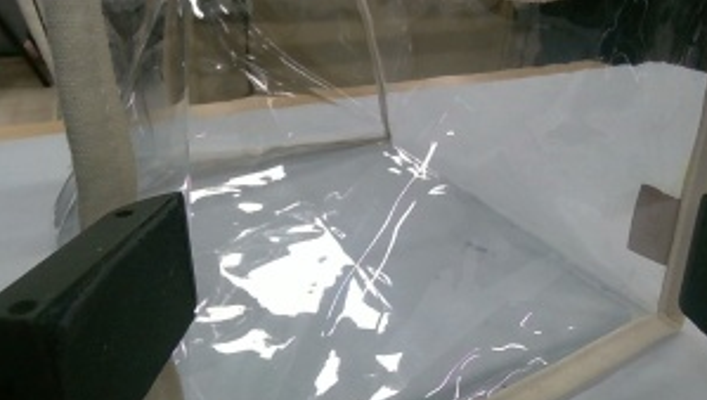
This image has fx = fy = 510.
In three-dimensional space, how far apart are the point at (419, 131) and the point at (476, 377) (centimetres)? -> They're about 24cm apart.
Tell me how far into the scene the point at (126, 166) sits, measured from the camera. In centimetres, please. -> 9cm, roughly.
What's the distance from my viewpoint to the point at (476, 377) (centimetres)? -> The camera is 19cm from the point at (476, 377).
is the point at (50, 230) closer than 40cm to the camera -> yes
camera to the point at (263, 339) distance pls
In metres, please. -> It's about 0.21m away.
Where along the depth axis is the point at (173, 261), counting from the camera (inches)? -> Approximately 3in.
